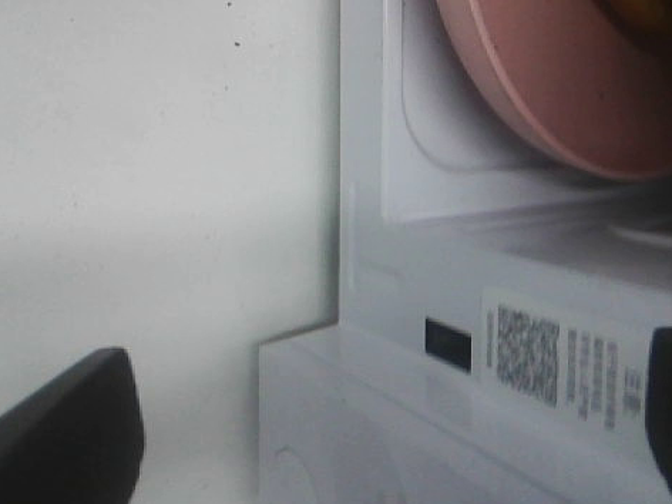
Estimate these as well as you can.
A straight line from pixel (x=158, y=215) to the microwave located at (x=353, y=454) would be 10 cm long.
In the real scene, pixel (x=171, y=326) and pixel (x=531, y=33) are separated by 16 cm, point to point.
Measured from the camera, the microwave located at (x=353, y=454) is 19 cm away.
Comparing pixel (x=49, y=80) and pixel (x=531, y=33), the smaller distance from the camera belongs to pixel (x=49, y=80).
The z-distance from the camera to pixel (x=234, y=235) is 25 cm.
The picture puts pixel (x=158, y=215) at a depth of 23 cm.
